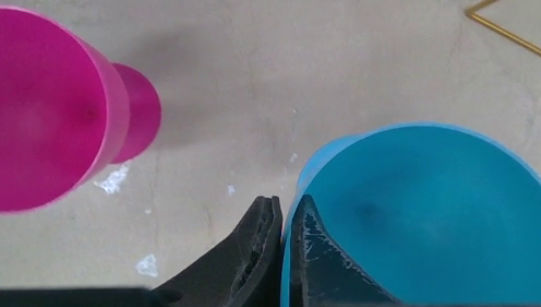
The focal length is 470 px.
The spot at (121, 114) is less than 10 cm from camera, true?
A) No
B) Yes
A

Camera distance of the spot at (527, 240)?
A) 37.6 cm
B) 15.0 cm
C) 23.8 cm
B

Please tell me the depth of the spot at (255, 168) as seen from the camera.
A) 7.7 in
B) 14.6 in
B

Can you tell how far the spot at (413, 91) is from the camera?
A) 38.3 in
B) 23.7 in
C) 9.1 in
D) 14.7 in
D

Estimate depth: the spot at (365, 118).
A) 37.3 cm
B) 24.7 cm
A

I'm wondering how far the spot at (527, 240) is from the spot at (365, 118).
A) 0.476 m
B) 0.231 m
B

